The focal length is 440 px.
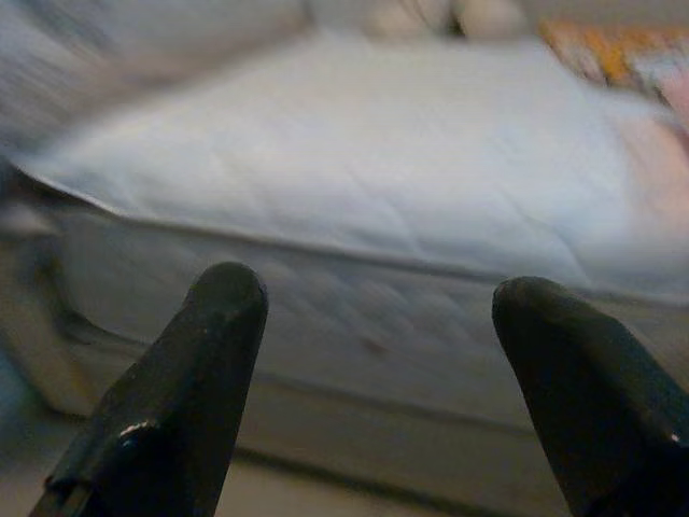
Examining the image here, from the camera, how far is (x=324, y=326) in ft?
1.820

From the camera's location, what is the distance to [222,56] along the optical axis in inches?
35.57

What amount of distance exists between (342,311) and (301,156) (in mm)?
200

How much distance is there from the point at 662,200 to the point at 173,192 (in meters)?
0.559

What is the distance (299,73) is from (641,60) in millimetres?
786

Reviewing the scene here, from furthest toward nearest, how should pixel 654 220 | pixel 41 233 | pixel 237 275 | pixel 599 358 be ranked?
1. pixel 41 233
2. pixel 654 220
3. pixel 237 275
4. pixel 599 358

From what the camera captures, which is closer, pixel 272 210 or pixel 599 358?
pixel 599 358

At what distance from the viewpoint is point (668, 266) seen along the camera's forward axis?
437 mm

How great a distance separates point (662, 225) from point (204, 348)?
0.518 metres

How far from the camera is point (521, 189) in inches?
19.68

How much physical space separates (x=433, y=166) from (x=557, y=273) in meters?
0.188

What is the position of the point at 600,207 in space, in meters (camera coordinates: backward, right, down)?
(-0.474, 0.275, -0.056)

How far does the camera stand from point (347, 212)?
50.0 centimetres

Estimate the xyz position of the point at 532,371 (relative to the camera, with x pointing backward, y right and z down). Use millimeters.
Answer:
(-87, 37, 22)

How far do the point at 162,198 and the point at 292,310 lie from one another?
8.27 inches

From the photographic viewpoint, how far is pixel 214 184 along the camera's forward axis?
53.1 centimetres

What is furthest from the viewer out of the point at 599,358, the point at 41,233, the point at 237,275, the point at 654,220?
the point at 41,233

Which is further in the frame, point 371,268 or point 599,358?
point 371,268

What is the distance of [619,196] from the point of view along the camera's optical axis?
48.5cm

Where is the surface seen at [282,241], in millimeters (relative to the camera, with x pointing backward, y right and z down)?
(-511, -76, -20)

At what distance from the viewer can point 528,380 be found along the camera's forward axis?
0.293ft

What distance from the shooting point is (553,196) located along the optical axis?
0.489 metres

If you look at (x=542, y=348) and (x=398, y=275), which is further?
(x=398, y=275)
